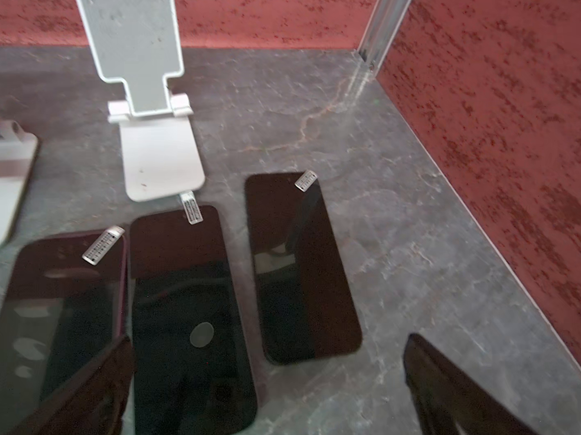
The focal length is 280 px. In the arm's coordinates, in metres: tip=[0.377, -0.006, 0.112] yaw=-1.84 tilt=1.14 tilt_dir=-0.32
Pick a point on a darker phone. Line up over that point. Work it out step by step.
Darker phone: pixel (308, 317)
Going straight down, the gripper lands at: (248, 389)
Error right in the image ≈ 0.041 m
Error up in the image ≈ 0.042 m
Image right, in the arm's axes = (cos(yaw), sin(yaw)) = (cos(-1.84), sin(-1.84)) = (-0.266, -0.964)
Image up, in the arm's axes = (-sin(yaw), cos(yaw)) = (0.964, -0.266)
Move = error right × image right + error up × image up = 0.041 × (-0.266, -0.964) + 0.042 × (0.964, -0.266) = (0.030, -0.051) m
New position = tip + move = (0.377, -0.006) + (0.030, -0.051) = (0.407, -0.057) m
Distance to move = √(0.030² + (-0.051)²) = 0.059 m
Lined up already (within 0.02 m)? 0.059 ≥ 0.02, so no
